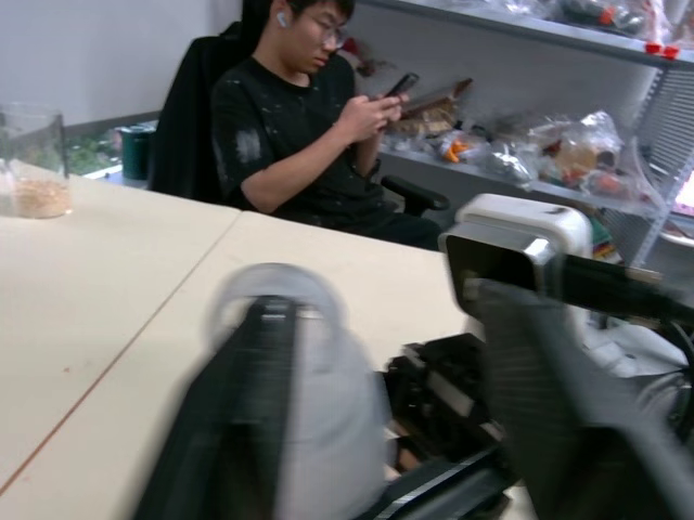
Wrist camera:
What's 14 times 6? 14 times 6 is 84.
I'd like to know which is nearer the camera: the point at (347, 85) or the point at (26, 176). The point at (26, 176) sits closer.
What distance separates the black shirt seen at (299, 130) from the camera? Looks like 0.988m.
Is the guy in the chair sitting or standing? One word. Sitting
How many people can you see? Just one
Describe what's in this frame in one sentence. A gripper holds a pale translucent object over a light tabletop, while a young man in a black shirt sits looking at his phone in front of shelves of bagged items.
